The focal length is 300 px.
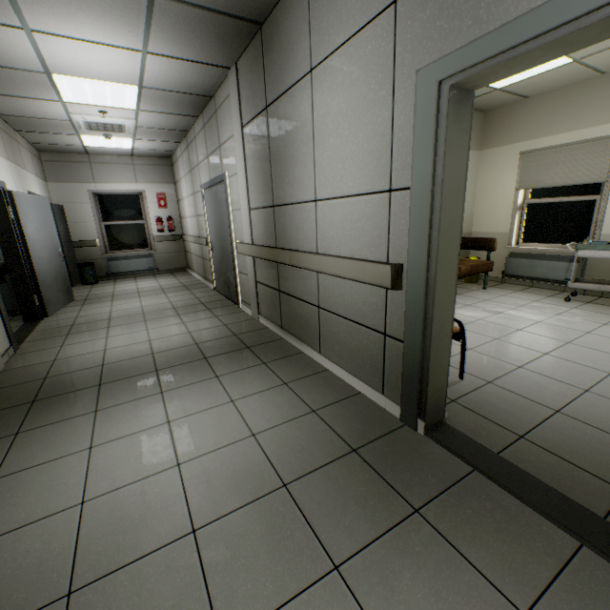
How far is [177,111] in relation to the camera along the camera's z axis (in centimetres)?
515

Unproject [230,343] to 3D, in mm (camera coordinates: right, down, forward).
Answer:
(-931, 480, 3795)

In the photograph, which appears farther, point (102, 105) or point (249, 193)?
point (102, 105)

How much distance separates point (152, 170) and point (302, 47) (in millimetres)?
7734

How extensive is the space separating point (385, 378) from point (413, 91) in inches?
73.9

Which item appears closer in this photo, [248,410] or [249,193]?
[248,410]

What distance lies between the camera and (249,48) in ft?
11.0

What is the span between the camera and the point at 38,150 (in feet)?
23.8

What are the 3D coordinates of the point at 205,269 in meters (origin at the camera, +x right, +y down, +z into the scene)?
(-2.41, -0.86, 7.38)

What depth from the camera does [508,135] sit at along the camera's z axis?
18.8 feet

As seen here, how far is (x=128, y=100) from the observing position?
4.62 metres

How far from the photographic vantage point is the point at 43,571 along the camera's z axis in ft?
4.46

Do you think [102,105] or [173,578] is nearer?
[173,578]

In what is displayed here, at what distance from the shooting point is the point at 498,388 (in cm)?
258

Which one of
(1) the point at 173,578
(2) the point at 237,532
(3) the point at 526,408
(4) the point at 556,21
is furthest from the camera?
(3) the point at 526,408

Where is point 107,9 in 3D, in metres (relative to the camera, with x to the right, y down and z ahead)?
(-1.73, -2.58, 2.66)

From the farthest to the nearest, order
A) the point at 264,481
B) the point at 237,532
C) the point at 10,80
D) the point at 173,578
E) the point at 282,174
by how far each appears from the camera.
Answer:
1. the point at 10,80
2. the point at 282,174
3. the point at 264,481
4. the point at 237,532
5. the point at 173,578

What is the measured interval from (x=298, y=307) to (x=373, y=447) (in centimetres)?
176

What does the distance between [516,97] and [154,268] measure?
30.7ft

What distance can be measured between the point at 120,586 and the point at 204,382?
1.68 meters

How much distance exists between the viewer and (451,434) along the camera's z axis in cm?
204

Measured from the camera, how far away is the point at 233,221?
191 inches

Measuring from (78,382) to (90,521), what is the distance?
1851mm
